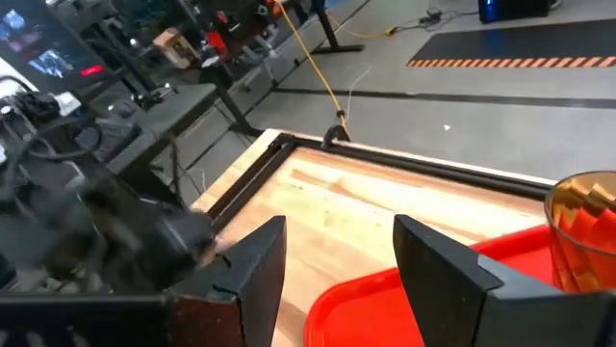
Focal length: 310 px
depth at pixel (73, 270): 26.9 centimeters
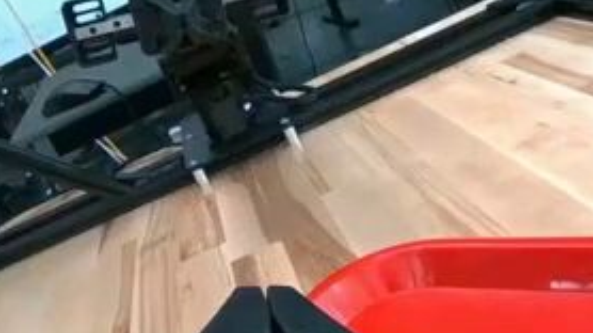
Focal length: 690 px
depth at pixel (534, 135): 55.9 centimeters
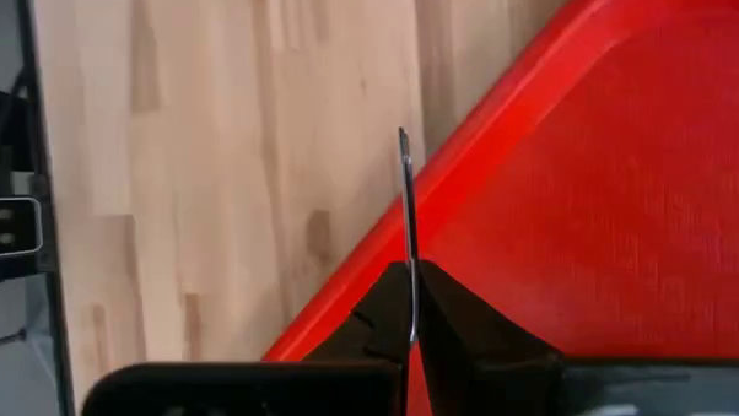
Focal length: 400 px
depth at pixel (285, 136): 23.5 centimeters
